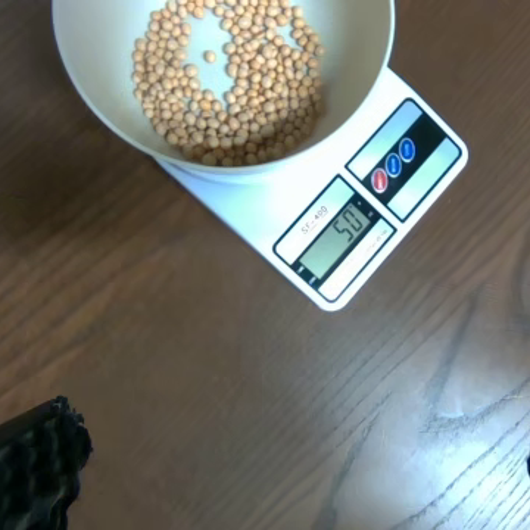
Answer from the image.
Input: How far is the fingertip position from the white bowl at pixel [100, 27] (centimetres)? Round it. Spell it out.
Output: Twenty-five centimetres.
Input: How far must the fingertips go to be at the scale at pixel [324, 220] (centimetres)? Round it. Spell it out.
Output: Twenty-three centimetres.
